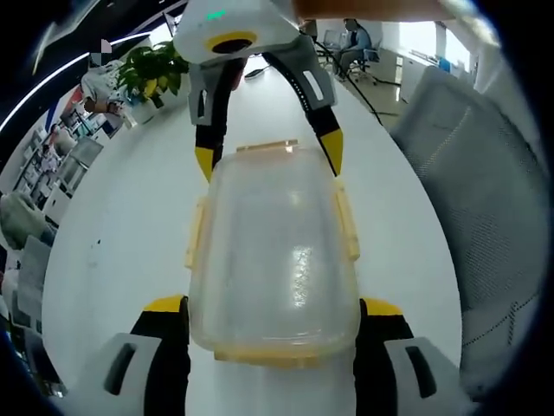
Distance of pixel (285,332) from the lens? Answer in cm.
8.9 centimetres
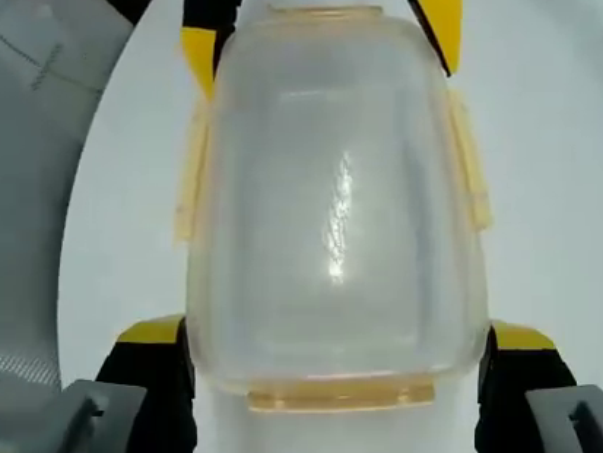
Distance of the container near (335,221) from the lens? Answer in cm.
11.3 centimetres
